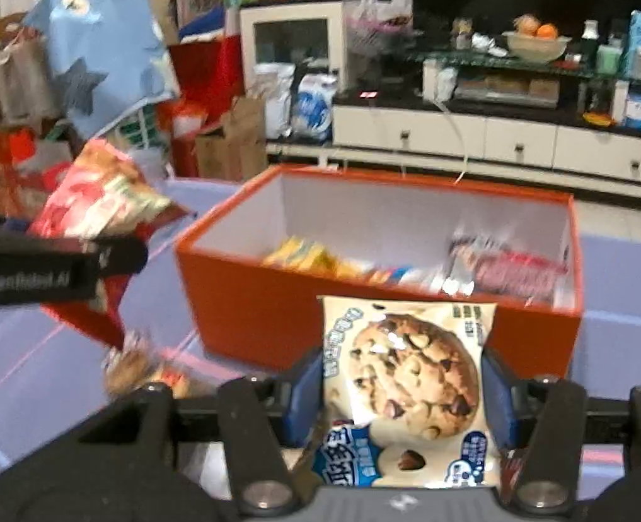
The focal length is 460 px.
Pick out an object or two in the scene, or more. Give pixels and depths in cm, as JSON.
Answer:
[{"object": "cookie packet", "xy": [412, 379], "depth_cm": 12.0}, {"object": "orange box", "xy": [267, 316], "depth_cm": 33.0}]

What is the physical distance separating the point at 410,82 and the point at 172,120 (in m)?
0.965

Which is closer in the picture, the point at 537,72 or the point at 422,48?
the point at 537,72

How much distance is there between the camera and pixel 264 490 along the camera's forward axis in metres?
0.060

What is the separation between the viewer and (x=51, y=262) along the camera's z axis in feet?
0.450

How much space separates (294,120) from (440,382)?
5.934 feet

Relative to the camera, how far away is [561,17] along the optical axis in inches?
54.51

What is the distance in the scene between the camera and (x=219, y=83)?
73.63 inches

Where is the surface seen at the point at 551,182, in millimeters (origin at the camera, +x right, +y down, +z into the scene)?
(768, -263, 1425)

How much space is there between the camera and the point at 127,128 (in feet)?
4.691

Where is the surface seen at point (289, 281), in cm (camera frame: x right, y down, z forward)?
(-2.0, 1.3, 30.0)

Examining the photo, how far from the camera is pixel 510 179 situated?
1.536 m

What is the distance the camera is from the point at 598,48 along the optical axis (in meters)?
1.255

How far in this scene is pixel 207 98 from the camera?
1918mm

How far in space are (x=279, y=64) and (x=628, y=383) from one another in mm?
1787

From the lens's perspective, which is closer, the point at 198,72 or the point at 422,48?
the point at 422,48

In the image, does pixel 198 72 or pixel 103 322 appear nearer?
pixel 103 322

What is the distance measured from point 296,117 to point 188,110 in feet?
1.555
